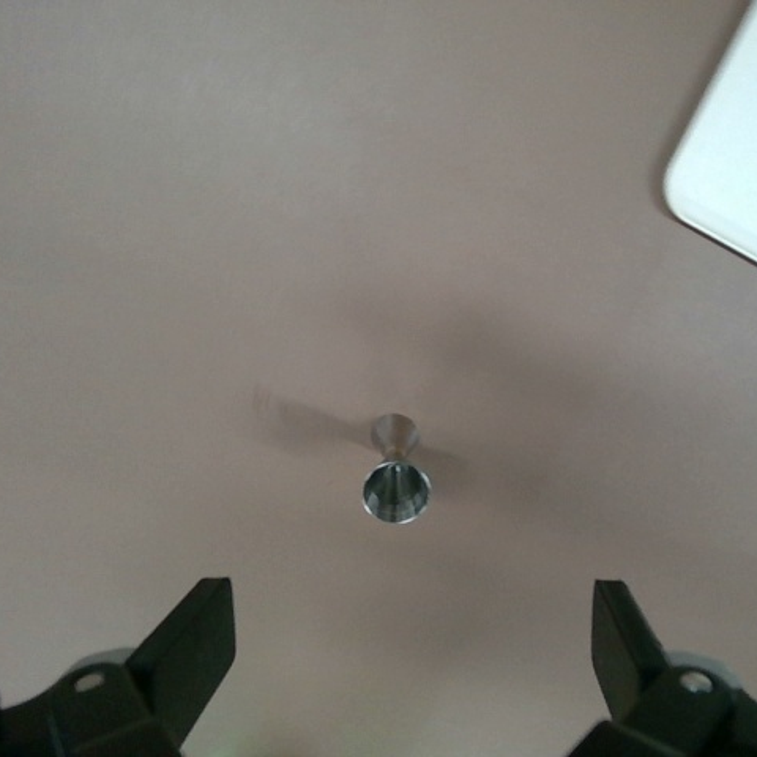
1. how much left or right till im lined up with the shiny metal jigger
No need to be exact.
My estimate is 3 cm left.
2. Along the approach axis only, how far from the fingertips to the shiny metal jigger? No need to be exact.
Around 28 cm to go.
